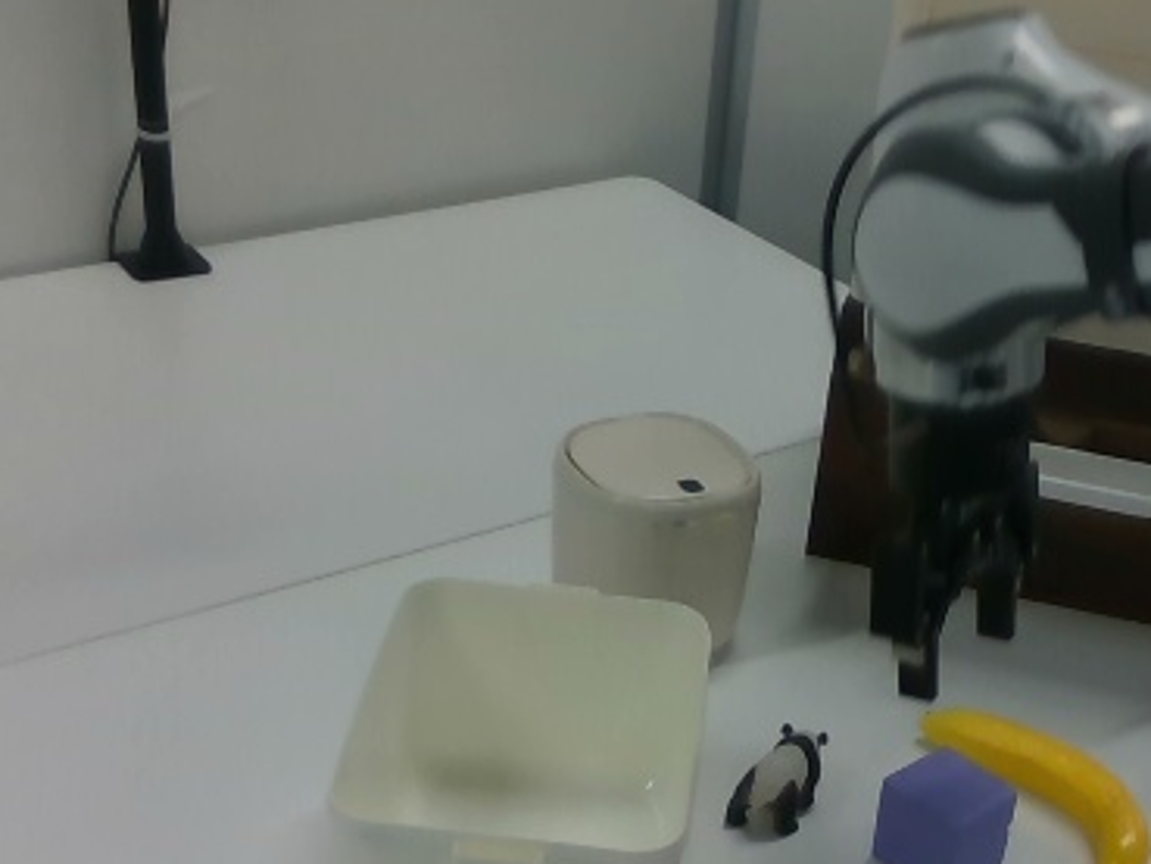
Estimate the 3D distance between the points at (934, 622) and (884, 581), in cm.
3.9
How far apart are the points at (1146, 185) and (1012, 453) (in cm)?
26.3
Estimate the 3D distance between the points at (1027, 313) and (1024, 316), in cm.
0.2
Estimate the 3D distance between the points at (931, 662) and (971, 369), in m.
0.163
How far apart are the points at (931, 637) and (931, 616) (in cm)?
1.2
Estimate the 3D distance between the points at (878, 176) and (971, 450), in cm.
19.2
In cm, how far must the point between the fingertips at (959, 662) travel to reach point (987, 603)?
4.8
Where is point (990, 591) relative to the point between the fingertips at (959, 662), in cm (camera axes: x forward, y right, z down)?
2.2, 2.1, -4.1
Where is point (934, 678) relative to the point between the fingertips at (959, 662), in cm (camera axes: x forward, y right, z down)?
-4.7, -2.0, 0.8
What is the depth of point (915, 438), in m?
0.992
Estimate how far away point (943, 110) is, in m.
0.908
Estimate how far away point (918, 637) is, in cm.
100.1
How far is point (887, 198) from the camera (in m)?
0.825
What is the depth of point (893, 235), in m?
0.823
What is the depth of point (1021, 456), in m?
0.999
